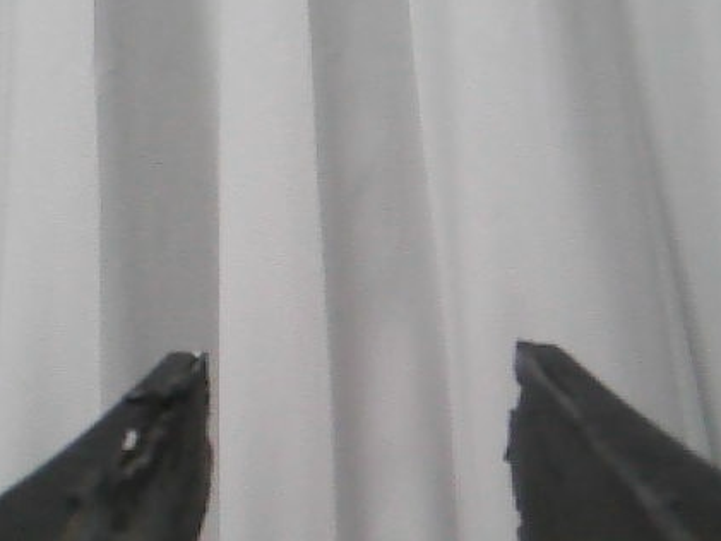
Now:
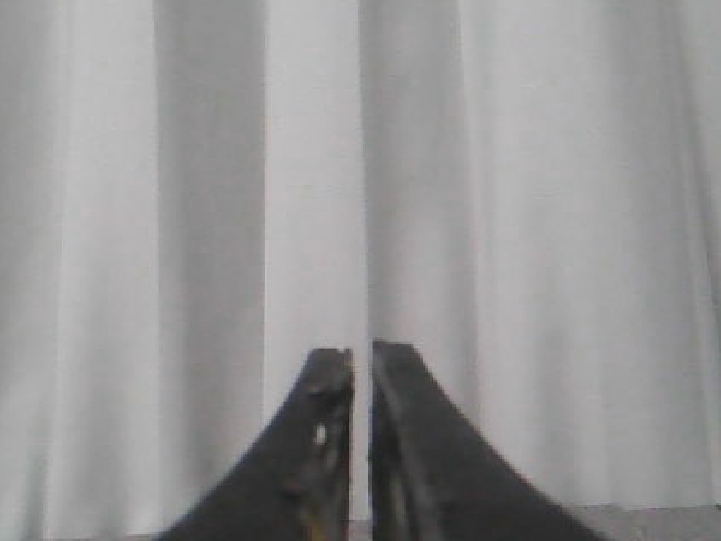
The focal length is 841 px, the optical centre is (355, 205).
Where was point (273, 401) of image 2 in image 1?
[230, 534]
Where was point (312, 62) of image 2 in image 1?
[267, 162]
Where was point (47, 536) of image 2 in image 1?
out of view
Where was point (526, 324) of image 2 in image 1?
[504, 436]
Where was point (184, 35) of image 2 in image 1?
[129, 137]
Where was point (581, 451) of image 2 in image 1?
out of view
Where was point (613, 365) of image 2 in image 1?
hidden
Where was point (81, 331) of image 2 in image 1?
[16, 462]
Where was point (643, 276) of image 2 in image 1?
[624, 380]
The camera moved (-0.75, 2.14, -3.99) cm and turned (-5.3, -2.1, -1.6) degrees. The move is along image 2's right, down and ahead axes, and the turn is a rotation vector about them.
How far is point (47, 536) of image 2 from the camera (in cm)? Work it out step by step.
In image 1: out of view, so can't triangulate
Estimated depth: about 72.0 cm
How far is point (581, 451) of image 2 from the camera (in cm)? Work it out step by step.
In image 1: out of view, so can't triangulate
Estimated depth: about 69.4 cm
